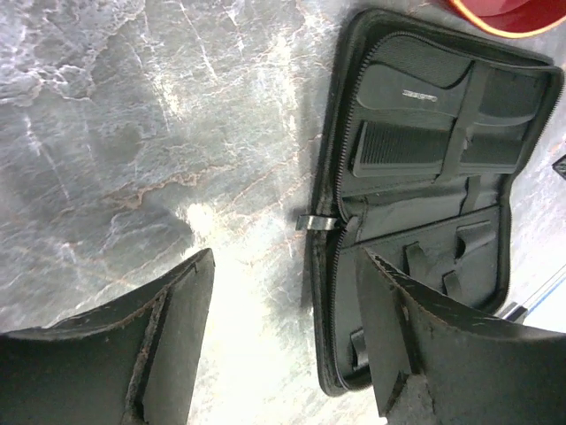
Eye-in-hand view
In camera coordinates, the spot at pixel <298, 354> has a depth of twenty-four centimetres.
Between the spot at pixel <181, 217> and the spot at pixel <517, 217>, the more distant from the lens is the spot at pixel <517, 217>.
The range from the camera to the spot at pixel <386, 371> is ten centimetres.
